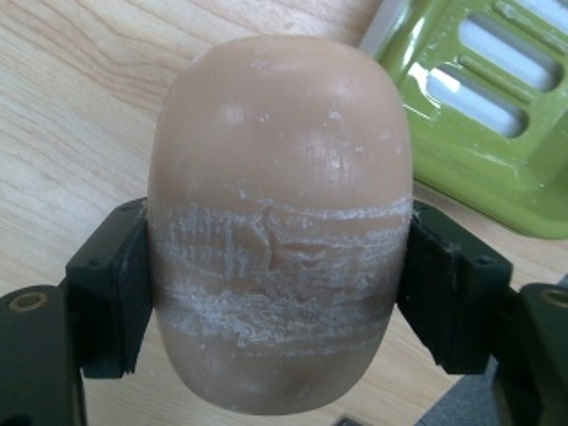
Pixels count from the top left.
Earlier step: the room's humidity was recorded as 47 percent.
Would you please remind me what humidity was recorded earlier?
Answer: 47 percent.
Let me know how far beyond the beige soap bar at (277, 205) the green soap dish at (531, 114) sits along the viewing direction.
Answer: 7.7 cm
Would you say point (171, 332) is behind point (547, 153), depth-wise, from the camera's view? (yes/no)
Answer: no
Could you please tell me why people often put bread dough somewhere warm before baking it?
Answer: Warmth helps the yeast work faster so the dough rises.
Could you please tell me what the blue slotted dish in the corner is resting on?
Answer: The slotted dish is actually green, and it is on a light wood-grain surface.
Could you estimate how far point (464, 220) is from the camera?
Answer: 16.1 cm
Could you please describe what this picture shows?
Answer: A gripper with dark jaws holds a smooth, rounded beige bar with whitish, cracked marks above a light wood-grain surface, with a green slotted dish nearby.
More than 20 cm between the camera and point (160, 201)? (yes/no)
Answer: no
